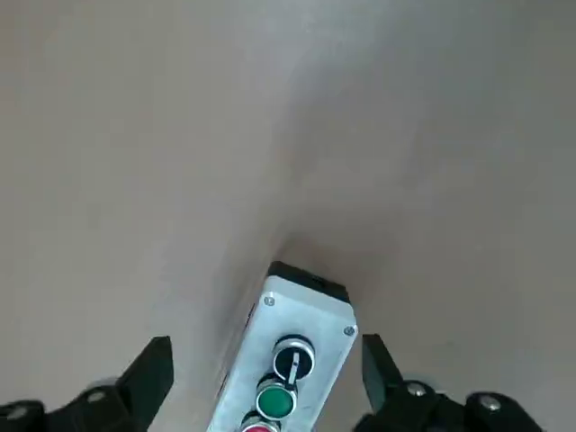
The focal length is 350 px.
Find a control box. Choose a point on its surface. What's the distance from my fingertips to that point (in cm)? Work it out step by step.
Where the fingertips would meet: pixel (270, 339), depth ≈ 15.6 cm
Control box: pixel (301, 332), depth ≈ 23.3 cm
Ahead = object depth - fingertip depth = 23.3 - 15.6 = 7.7 cm
Right of the fingertips ≈ 1.6 cm
Down from the fingertips ≈ 2.2 cm
Total distance = √(ahead² + right² + down²) = √(7.7² + 1.6² + 2.2²) = 8.2 cm
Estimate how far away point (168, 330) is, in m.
0.314
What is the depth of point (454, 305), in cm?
29.5
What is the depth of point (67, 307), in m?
0.313
